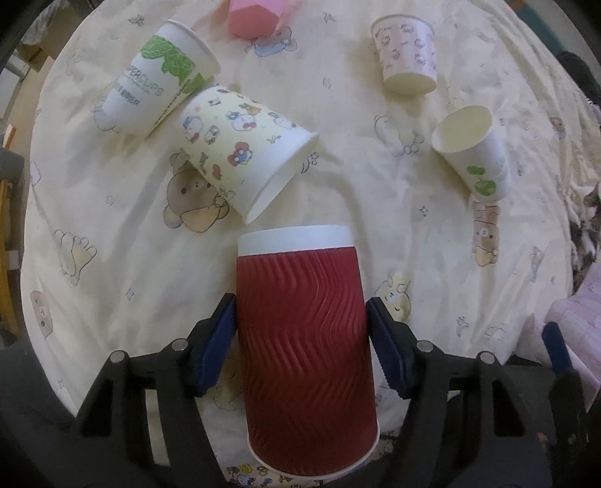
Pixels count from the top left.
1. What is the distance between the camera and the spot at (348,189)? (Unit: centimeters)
Roughly 17.3 centimeters.
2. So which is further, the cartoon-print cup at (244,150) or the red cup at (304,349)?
The cartoon-print cup.
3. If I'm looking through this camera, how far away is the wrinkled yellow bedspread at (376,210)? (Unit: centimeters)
Roughly 17.7 centimeters.
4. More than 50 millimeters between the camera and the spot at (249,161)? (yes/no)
Yes.
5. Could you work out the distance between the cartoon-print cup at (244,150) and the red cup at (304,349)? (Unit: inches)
Roughly 3.7 inches.
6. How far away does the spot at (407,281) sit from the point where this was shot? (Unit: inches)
Roughly 7.1 inches.
